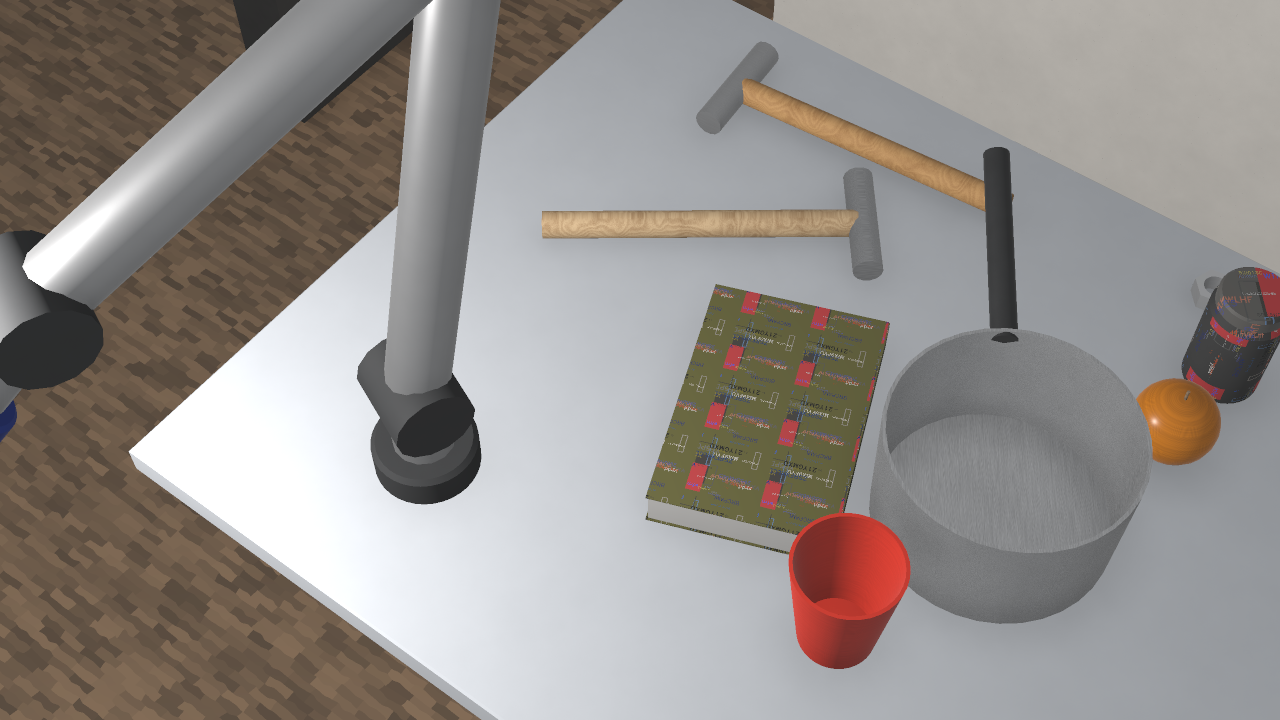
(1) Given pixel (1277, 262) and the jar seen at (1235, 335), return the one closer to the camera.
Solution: The jar seen at (1235, 335)
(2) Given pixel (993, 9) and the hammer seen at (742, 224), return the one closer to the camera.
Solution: The hammer seen at (742, 224)
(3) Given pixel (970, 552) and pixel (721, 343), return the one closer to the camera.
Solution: Pixel (970, 552)
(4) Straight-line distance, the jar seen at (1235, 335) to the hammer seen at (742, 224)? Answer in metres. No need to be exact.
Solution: 0.4 meters
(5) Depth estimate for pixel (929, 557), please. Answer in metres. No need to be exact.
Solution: 1.3 meters
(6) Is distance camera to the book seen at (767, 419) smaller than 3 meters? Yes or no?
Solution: Yes
